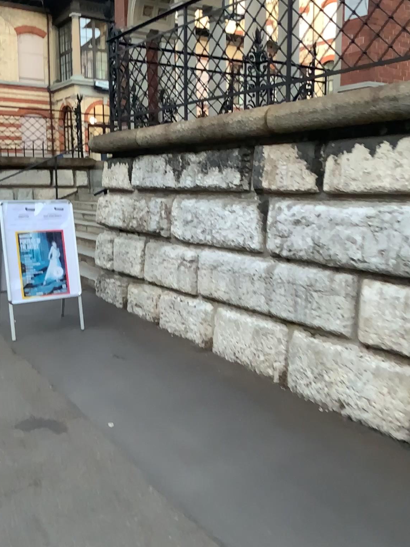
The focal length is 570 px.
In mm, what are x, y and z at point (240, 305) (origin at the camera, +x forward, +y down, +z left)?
(4282, 239, -267)

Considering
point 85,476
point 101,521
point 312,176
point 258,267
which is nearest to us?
point 101,521

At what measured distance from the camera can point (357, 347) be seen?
3.37 m

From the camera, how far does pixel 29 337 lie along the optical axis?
5.03 m

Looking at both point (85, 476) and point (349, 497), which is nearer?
point (349, 497)

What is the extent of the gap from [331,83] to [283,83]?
0.50 metres

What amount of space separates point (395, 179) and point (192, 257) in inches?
83.6

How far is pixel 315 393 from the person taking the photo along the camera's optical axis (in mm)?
3658

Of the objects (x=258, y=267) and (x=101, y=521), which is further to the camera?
(x=258, y=267)

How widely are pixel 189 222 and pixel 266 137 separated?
3.79ft

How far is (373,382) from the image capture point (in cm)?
325

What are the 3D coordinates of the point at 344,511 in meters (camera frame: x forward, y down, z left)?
(2.49, 1.03, -0.61)

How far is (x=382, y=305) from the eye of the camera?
3187mm

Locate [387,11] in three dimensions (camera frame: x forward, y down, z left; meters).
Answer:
(3.15, -1.49, -1.03)

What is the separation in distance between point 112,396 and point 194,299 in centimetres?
134

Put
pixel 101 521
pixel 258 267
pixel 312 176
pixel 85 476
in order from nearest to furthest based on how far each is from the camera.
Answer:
pixel 101 521, pixel 85 476, pixel 312 176, pixel 258 267

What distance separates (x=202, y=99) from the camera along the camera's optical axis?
4652 mm

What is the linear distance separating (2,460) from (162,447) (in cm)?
81

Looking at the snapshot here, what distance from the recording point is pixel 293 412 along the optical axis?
3510 millimetres

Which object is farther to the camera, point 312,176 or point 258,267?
point 258,267

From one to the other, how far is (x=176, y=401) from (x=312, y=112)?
199 cm

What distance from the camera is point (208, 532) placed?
236 centimetres

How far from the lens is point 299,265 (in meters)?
3.74
